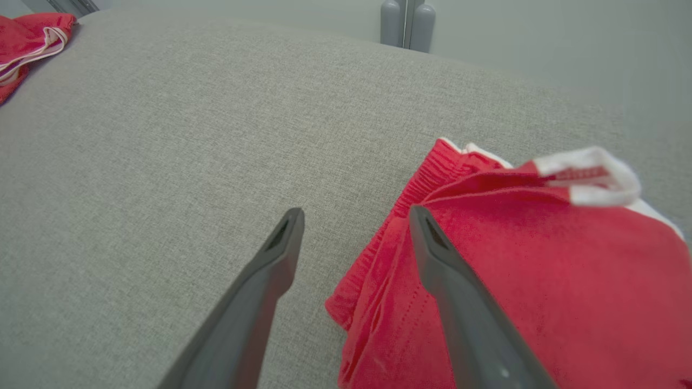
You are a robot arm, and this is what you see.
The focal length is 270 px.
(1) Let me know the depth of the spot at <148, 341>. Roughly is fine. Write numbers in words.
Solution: six inches
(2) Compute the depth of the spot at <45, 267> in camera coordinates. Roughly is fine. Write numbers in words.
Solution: eight inches
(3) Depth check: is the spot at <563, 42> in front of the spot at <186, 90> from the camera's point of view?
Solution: no
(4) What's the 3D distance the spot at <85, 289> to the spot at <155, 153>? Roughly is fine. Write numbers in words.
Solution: four inches
